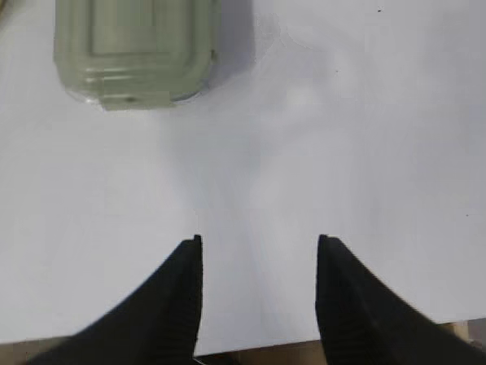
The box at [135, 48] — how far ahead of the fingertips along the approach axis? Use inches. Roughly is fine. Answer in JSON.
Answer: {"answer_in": 7}
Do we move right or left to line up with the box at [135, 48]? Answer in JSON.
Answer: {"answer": "left"}
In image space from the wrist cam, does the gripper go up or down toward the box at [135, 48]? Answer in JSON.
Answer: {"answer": "up"}
